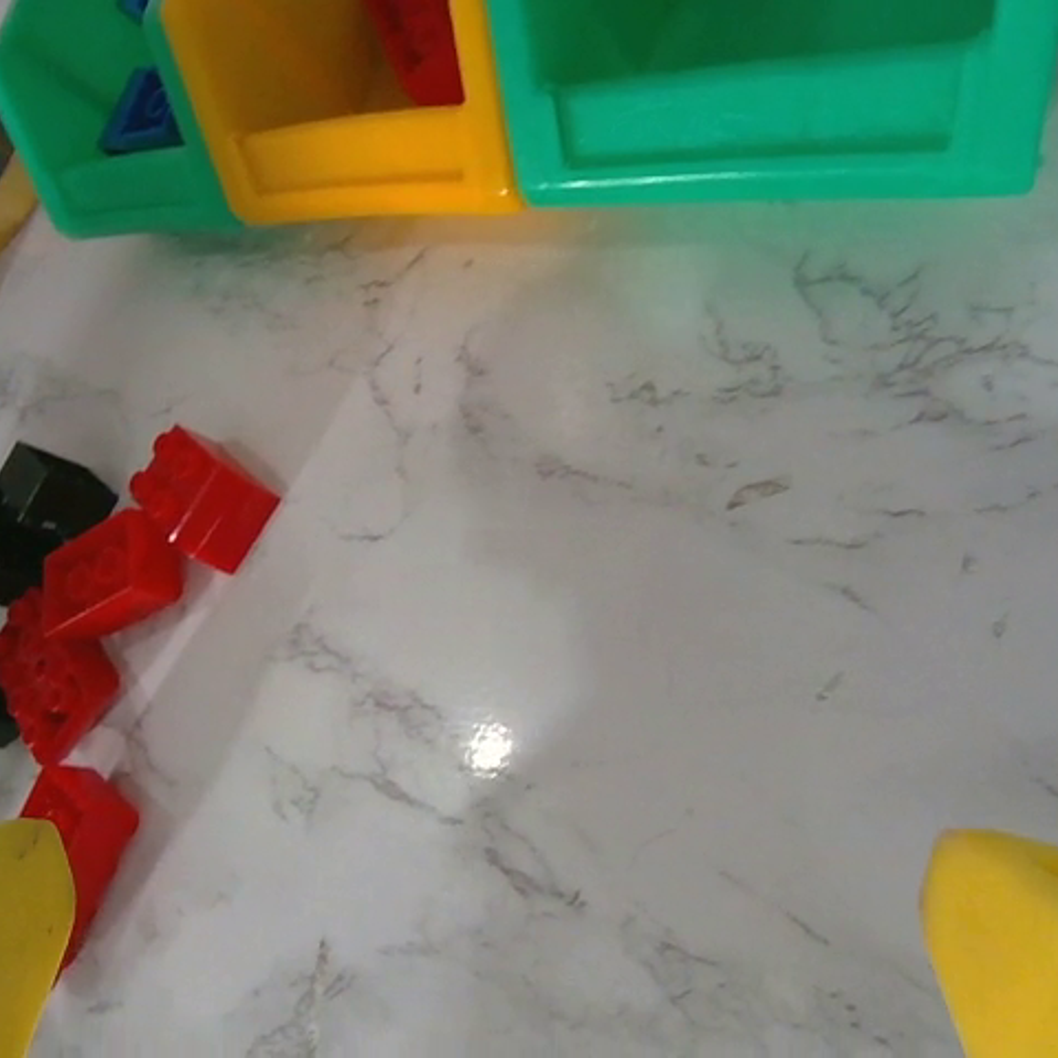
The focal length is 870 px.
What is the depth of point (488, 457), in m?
0.26
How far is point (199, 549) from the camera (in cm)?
28.9
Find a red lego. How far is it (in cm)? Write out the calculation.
Pixel: (199, 497)
Endpoints: (171, 542), (228, 457)
Span in the image = √((228 - 171)² + (542 - 457)²) = 102 px
Actual span ≈ 3.4 cm
Distance = focal length · actual span / span in the image = 870 · 3.4 / 102 = 29.0 cm
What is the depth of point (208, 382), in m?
0.34
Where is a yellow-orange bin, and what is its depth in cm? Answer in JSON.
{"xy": [311, 133], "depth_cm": 26.5}
